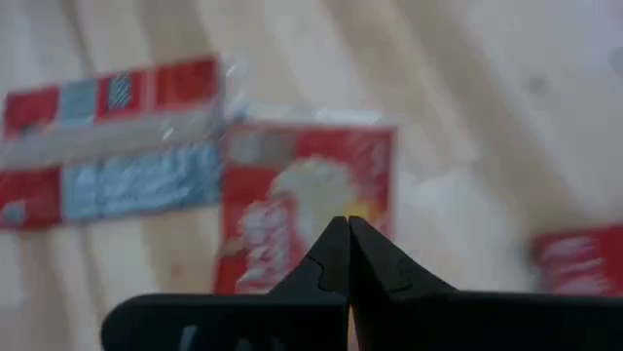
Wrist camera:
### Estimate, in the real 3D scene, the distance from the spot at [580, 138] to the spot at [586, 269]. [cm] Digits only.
8.0

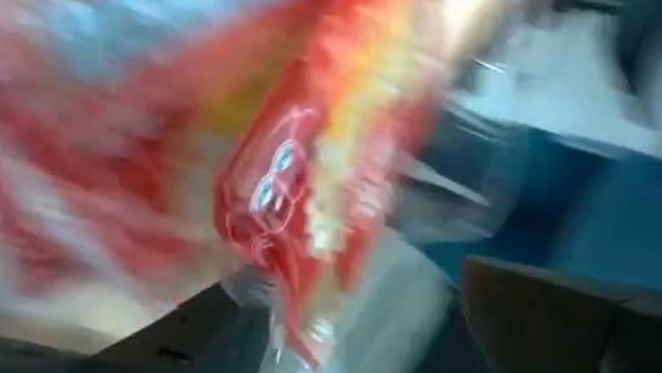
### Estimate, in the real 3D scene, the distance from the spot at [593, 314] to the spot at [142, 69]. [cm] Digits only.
17.7

